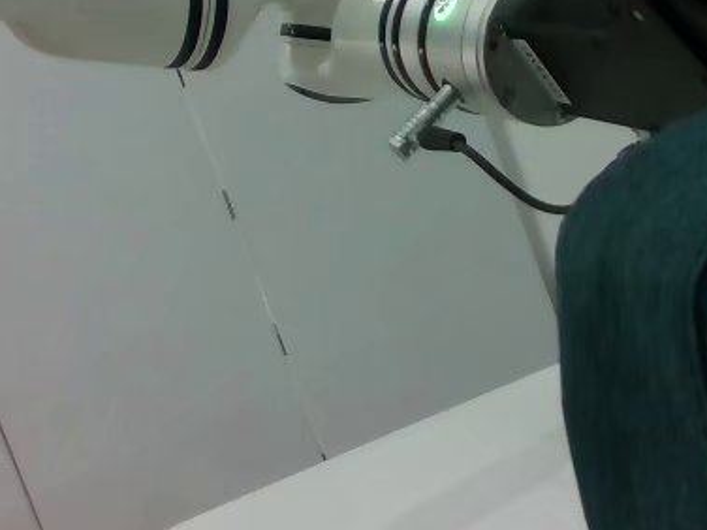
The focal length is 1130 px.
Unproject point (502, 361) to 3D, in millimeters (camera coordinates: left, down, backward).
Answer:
(-199, 129, -1518)

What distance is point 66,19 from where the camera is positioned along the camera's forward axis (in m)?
0.460

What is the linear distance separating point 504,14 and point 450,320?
112.9 cm

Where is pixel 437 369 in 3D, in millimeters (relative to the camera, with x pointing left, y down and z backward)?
(-111, 138, -1512)

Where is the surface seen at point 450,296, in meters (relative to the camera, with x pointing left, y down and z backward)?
(-0.128, 0.041, -1.500)

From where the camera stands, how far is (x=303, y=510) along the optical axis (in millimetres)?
717

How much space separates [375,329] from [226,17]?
103.5cm

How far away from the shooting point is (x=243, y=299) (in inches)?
58.14

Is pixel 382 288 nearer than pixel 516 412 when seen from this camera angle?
No

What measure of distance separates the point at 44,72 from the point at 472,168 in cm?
55.4

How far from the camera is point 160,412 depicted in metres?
1.484

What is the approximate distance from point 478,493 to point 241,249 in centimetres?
87.0

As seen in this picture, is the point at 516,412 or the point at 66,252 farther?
the point at 66,252

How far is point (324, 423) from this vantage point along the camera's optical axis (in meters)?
1.506

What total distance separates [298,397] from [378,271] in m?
0.195

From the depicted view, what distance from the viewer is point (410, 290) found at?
1495 millimetres

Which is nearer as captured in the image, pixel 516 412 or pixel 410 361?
pixel 516 412

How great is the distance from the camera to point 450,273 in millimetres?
1496

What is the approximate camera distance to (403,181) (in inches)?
58.10

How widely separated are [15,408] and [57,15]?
1.090m

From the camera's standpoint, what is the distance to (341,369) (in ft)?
4.920
